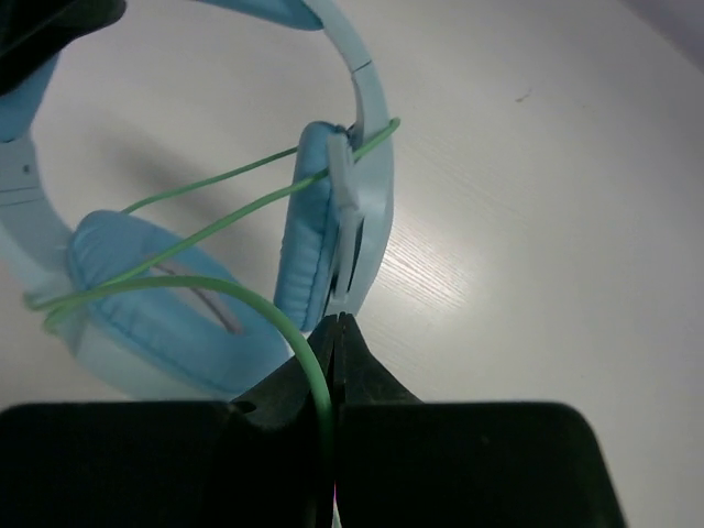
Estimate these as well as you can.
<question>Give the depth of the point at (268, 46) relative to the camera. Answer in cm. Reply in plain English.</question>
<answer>Looking through the camera, the point at (268, 46) is about 40.7 centimetres away.</answer>
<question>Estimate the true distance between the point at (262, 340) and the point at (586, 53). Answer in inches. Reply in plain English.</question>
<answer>The point at (586, 53) lies at a distance from the point at (262, 340) of about 20.1 inches.</answer>
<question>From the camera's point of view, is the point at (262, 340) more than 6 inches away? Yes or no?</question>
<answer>Yes.</answer>
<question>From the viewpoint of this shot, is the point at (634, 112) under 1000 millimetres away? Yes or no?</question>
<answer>Yes.</answer>
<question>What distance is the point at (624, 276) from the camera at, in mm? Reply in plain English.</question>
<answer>Looking through the camera, the point at (624, 276) is about 489 millimetres away.</answer>
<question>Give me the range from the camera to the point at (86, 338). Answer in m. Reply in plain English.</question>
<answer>The distance between the lens and the point at (86, 338) is 0.177 metres.</answer>
